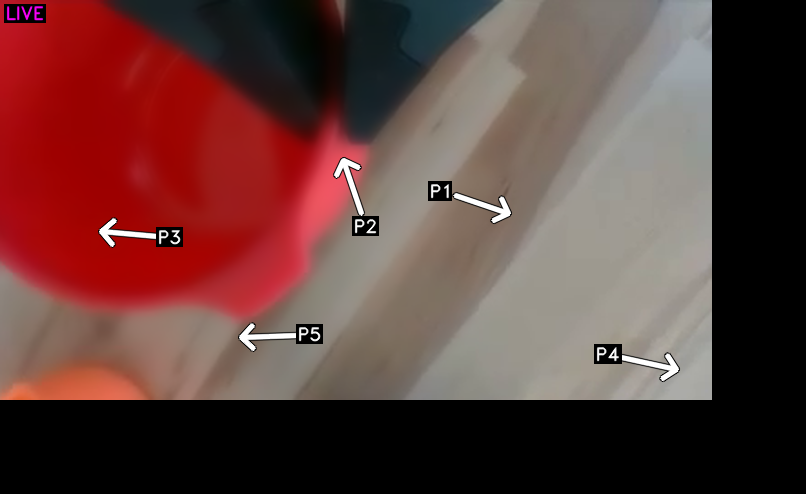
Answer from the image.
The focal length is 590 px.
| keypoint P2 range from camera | 0.108 m |
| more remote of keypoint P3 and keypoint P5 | keypoint P5 |
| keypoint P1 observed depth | 0.259 m |
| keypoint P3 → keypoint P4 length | 0.238 m |
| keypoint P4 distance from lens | 0.247 m |
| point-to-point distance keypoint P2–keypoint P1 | 0.167 m |
